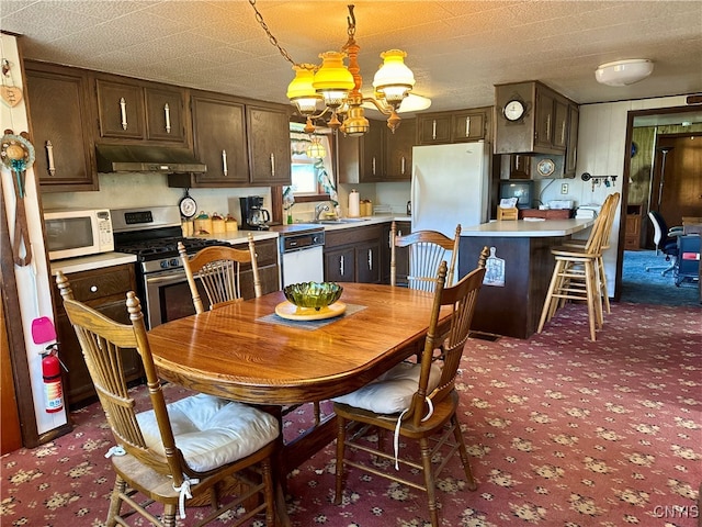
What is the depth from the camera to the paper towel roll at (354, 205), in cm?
592.2
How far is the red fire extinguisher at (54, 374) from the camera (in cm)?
252.9
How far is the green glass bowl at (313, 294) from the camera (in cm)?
202.5
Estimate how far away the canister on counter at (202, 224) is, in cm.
418.0
